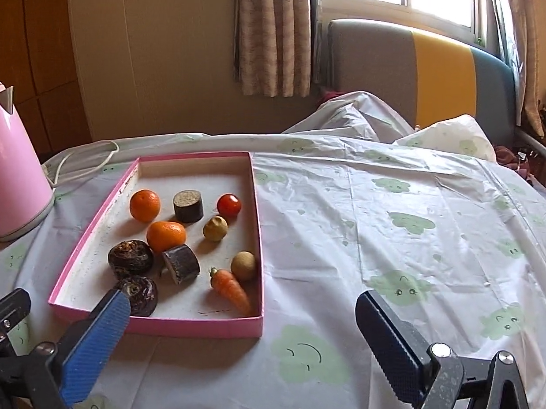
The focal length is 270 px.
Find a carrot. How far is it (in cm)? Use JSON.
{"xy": [223, 281], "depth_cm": 22.6}
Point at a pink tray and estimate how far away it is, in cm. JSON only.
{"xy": [191, 311], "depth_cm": 22.2}
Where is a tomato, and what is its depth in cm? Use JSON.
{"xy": [228, 203], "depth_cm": 32.2}
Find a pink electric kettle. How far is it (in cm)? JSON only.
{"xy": [13, 175], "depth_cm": 29.4}
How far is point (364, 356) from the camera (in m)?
0.175
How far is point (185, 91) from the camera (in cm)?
133.1
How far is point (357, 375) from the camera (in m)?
0.162
